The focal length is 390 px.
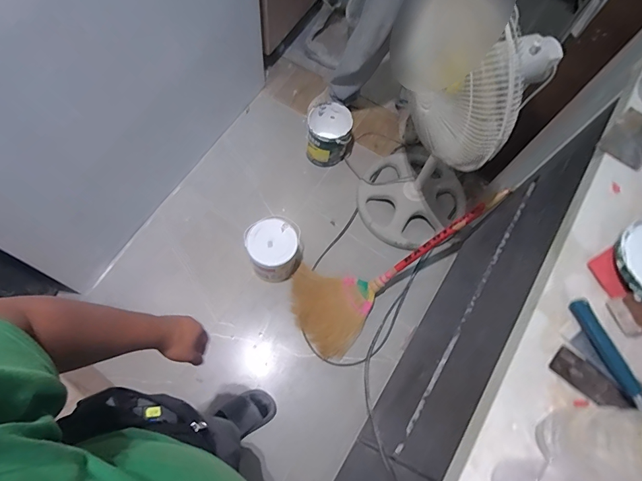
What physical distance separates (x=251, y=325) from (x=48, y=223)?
29.14 inches

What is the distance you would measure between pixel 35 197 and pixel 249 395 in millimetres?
891

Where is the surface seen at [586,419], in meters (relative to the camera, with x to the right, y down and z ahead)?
(0.287, 0.198, 0.464)

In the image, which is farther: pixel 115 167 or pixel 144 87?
pixel 115 167

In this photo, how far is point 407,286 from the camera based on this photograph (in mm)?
1504

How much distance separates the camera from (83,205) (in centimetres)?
115.1

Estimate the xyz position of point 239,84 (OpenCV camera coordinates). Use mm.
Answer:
(-332, -621, 1527)

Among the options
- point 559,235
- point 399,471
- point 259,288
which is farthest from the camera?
point 259,288

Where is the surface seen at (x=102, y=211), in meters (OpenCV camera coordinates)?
(-0.738, -0.096, 1.225)

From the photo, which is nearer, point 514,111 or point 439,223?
point 514,111

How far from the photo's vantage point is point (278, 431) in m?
1.267

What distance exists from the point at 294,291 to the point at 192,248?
0.440m

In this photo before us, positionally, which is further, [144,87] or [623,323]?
[144,87]

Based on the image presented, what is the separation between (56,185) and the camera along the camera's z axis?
103.7cm

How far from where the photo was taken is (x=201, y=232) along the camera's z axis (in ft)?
4.975

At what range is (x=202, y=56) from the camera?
119.5 cm

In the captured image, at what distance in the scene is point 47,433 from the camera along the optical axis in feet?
0.664

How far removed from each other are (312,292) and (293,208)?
0.358 m

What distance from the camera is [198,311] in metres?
1.395

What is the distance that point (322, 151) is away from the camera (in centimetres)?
155.9

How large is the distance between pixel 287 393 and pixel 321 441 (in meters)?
0.181

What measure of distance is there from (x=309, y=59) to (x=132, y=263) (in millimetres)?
1205

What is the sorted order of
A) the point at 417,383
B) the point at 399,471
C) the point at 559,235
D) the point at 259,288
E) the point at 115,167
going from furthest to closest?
1. the point at 259,288
2. the point at 115,167
3. the point at 417,383
4. the point at 399,471
5. the point at 559,235
